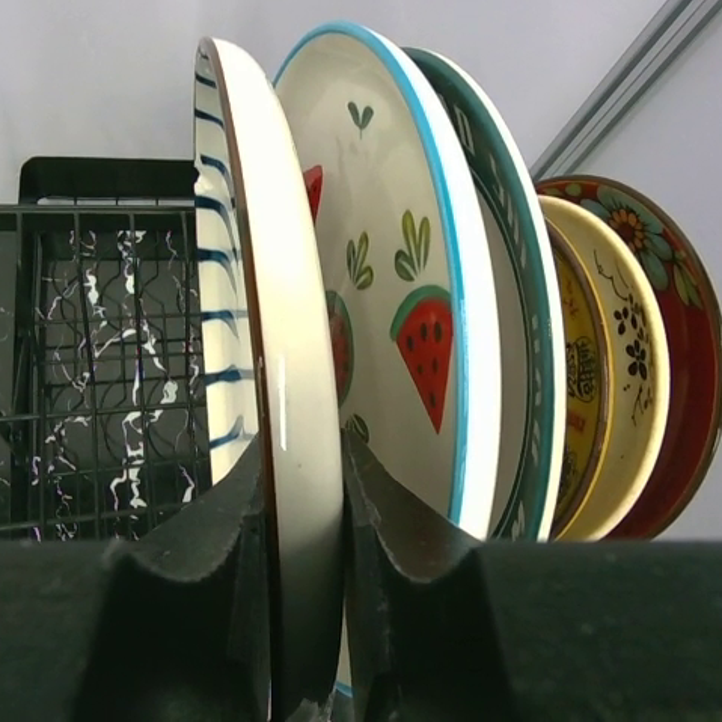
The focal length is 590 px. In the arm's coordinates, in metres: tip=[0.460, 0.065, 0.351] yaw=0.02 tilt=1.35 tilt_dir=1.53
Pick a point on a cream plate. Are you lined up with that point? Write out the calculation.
Cream plate: at (260, 278)
Going straight down, the gripper lands at: (211, 594)
Gap right in the image ≈ -0.021 m, after correcting for the viewing angle (in raw pixels, the point is right of the landing spot)
Gap up in the image ≈ 0.005 m
Image right, in the arm's axes = (cos(yaw), sin(yaw)) = (cos(0.02), sin(0.02)) = (1.000, 0.020)
Image up, in the arm's axes = (-sin(yaw), cos(yaw)) = (-0.020, 1.000)
Move = gap right × image right + gap up × image up = -0.021 × (1.000, 0.020) + 0.005 × (-0.020, 1.000) = (-0.021, 0.005) m
Goal = tip + move = (0.460, 0.065) + (-0.021, 0.005) = (0.439, 0.070) m
Distance to move = √((-0.021)² + 0.005²) = 0.022 m
Lined up (within 0.02 m)? 0.022 ≥ 0.02, so no
